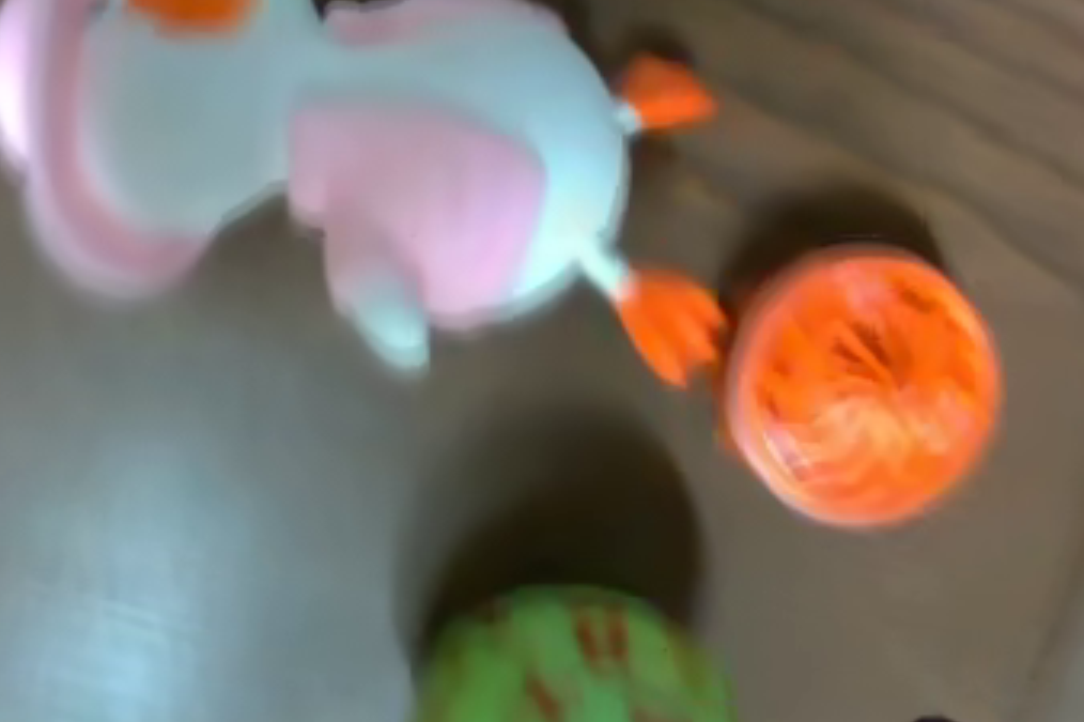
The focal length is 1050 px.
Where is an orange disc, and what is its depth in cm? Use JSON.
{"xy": [864, 373], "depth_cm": 19.6}
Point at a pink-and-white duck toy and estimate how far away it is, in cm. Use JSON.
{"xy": [415, 113], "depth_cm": 15.7}
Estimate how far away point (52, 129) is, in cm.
15.5
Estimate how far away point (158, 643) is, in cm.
22.0
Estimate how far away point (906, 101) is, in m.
0.213
